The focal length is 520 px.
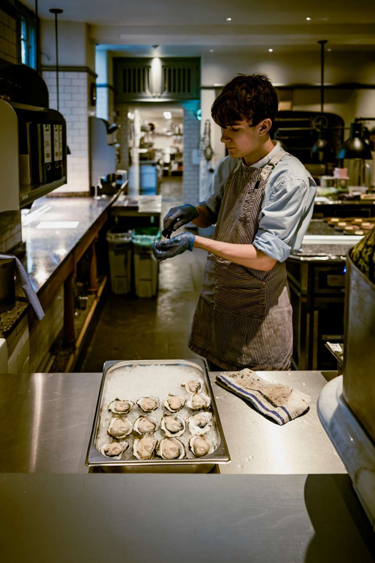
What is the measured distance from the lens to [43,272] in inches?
119

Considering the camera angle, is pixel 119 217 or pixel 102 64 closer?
pixel 119 217

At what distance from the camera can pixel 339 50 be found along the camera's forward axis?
30.8 feet

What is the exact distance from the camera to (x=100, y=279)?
6.28 metres

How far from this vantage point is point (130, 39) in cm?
792

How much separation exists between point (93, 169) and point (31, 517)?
699cm

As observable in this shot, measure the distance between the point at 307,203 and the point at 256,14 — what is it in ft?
17.5

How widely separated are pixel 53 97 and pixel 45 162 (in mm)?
4157

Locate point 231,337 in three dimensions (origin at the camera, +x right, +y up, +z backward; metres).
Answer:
(0.19, -0.25, -2.29)

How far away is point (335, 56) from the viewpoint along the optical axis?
9489mm

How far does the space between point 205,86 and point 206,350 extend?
8.22 metres

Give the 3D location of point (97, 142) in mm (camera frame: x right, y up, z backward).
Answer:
(-1269, 1949, -7298)

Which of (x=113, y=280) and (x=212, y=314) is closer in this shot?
(x=212, y=314)

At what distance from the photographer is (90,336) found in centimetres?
489

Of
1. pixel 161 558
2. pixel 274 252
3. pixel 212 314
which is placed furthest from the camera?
pixel 212 314

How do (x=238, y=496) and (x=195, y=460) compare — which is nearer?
(x=238, y=496)

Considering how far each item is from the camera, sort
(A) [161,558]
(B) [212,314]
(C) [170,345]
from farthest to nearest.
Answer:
(C) [170,345], (B) [212,314], (A) [161,558]

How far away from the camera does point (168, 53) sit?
959 cm

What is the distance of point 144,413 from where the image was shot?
4.54 ft

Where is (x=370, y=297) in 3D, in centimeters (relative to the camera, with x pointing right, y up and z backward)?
(23, -2, -66)

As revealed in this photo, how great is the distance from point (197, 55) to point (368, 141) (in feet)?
14.6

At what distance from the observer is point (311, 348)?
3725 millimetres

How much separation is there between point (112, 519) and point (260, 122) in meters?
1.61
